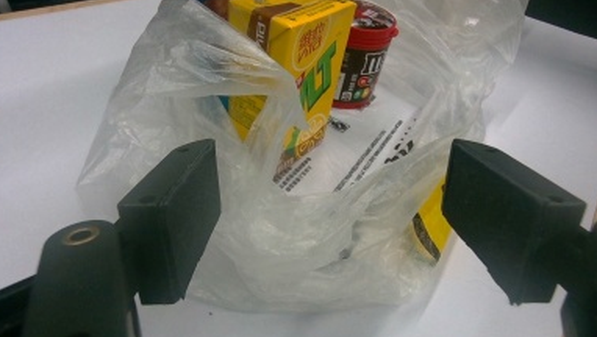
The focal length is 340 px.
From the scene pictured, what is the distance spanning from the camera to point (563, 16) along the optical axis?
1.800ft

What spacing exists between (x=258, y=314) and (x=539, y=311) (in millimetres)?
160

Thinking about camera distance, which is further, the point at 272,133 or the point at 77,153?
the point at 77,153

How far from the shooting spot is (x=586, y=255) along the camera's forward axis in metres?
0.066

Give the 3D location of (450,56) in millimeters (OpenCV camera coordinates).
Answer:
(150, -110, 328)

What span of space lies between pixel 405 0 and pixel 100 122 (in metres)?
0.306

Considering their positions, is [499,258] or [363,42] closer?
[499,258]

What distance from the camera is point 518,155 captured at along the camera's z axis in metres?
0.293

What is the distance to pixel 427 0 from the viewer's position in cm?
34.3

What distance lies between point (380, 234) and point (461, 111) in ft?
0.557

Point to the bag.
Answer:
[182,86]

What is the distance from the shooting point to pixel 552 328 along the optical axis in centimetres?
18.2

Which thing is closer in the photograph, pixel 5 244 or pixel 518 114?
pixel 5 244

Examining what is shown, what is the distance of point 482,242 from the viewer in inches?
3.53

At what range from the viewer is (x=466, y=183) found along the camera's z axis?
9.5cm

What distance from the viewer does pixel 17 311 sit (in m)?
0.062

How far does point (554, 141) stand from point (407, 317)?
0.257m

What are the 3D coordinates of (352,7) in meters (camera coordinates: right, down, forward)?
(0.032, -0.095, 0.198)
